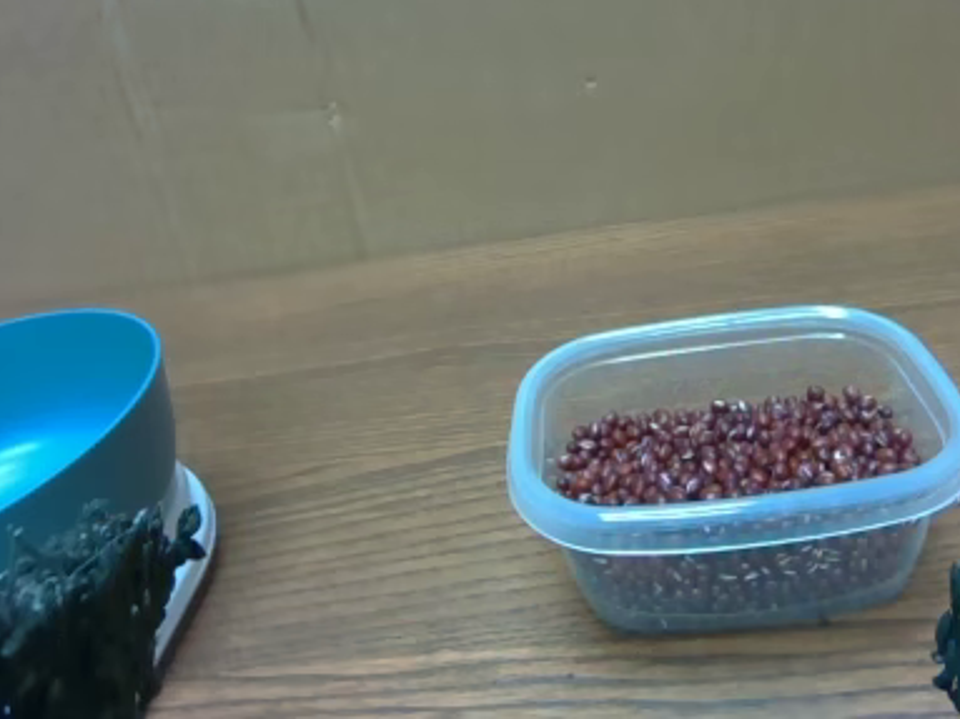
The lateral shift required before the jaws line up with the blue bowl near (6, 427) is 263 millimeters to the left.
The gripper's remaining advance to be level with the blue bowl is 235 millimeters.
